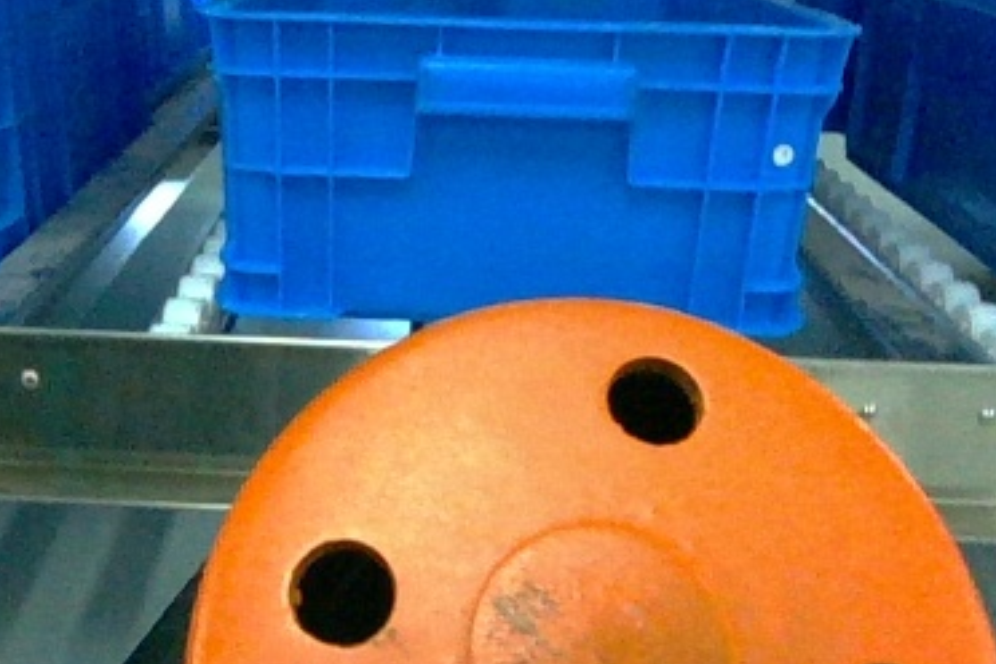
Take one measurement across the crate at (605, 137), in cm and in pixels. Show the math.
True size ≈ 29.2 cm
Edges: (224, 125), (816, 145)
Size in the image = √((816 − 224)² + (145 − 125)²) = 592 px
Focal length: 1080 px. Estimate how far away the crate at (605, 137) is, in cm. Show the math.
Depth = focal length × true size / size in the image = 1080 × 29.2 / 592 = 53.3 cm
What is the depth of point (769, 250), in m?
0.55
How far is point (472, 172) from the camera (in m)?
0.54
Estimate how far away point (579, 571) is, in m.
0.07
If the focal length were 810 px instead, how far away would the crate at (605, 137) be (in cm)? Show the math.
Depth = focal length × true size / size in the image = 810 × 29.2 / 592 = 40.0 cm
